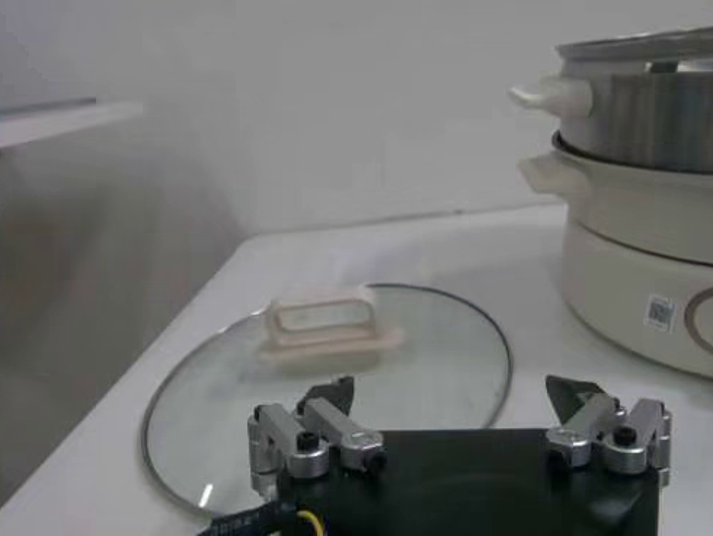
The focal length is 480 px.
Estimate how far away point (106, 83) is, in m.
0.638
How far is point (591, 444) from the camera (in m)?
0.148
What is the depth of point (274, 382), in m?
0.380
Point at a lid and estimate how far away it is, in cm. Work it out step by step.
Position in the image: (432, 370)
Edge pixels: (143, 447), (496, 325)
Span in the image = √((496 − 143)² + (447 − 325)²) = 373 px
Real span ≈ 28.3 cm
Distance = focal length × real span / span in the image = 480 × 28.3 / 373 = 36.4 cm
